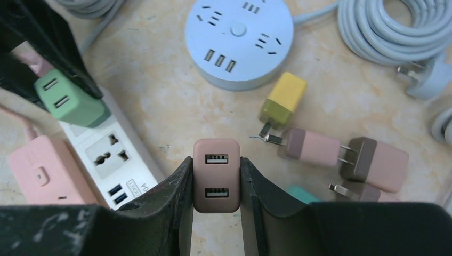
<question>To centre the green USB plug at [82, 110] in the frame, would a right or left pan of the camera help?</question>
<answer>left</answer>
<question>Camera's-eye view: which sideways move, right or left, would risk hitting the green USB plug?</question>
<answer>left</answer>
